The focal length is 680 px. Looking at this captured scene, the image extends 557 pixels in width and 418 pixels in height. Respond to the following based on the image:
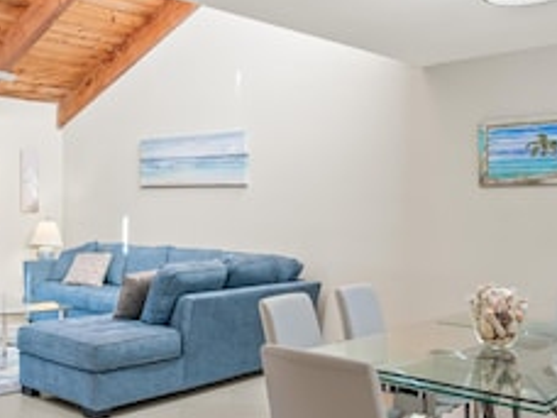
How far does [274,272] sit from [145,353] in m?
1.64

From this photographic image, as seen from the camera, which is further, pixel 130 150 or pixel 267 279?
pixel 130 150

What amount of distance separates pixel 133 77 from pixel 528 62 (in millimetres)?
4250

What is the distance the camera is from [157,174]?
23.3ft

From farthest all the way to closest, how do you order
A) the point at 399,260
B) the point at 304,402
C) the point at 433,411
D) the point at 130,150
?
the point at 130,150 > the point at 399,260 > the point at 433,411 > the point at 304,402

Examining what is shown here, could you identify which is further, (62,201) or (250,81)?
(62,201)

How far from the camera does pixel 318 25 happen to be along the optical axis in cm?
397

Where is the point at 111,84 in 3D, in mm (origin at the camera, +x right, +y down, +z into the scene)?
(-1973, -1443, 7694)

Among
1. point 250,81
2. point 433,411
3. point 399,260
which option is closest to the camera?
point 433,411

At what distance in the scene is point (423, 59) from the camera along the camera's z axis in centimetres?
496

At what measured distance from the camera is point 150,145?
7.20m

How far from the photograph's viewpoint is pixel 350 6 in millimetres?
3629

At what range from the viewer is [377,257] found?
5.48 metres

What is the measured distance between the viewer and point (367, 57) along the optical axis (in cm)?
560

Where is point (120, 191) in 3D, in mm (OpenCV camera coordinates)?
(-1827, -193, 7560)

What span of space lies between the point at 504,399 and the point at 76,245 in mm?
6592

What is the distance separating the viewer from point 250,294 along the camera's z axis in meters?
4.97

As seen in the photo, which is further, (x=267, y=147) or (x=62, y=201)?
(x=62, y=201)

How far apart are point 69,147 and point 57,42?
5.30 feet

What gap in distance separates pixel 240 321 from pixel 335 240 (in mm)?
1238

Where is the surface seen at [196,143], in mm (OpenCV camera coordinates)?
(-855, -656, 6746)

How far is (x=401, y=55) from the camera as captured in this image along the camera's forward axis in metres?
4.79

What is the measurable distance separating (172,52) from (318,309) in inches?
123
